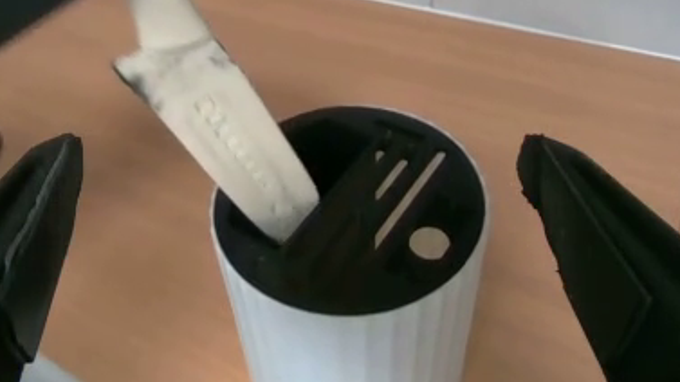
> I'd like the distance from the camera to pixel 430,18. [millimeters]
798 millimeters
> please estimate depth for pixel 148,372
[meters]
0.477 meters
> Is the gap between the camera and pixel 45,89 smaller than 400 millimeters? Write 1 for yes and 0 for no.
0
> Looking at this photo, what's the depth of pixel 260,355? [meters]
0.339 meters
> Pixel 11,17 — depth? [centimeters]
18.7 centimeters
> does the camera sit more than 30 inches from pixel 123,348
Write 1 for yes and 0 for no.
0
